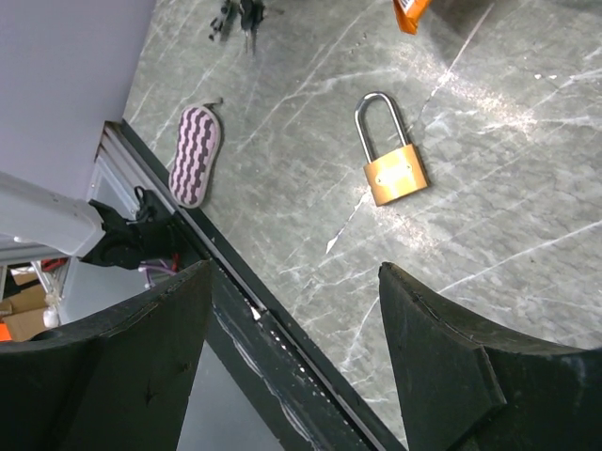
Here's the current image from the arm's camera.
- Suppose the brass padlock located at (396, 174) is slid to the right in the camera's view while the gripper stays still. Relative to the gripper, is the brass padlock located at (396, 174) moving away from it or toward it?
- Away from it.
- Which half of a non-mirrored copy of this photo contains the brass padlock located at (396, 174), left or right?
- Right.
